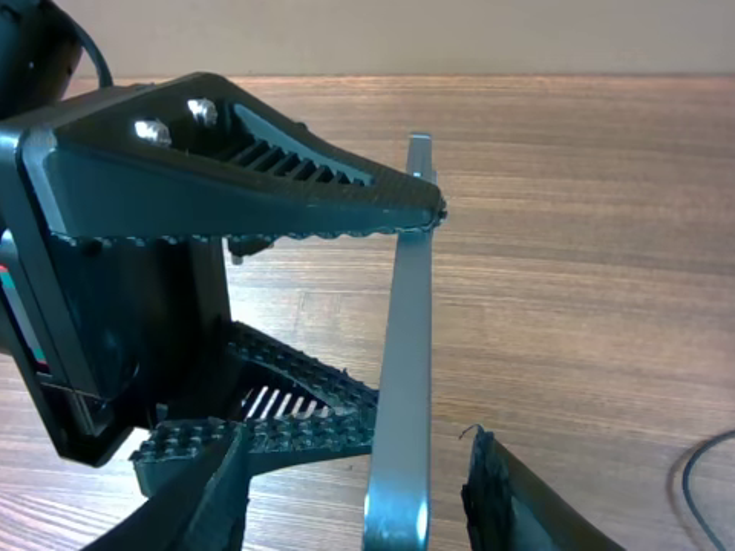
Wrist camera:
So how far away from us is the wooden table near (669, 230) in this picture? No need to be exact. 0.47 meters
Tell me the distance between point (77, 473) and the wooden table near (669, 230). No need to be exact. 0.59 meters
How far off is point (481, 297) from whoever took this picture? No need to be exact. 0.46 meters
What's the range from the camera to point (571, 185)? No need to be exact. 0.50 meters
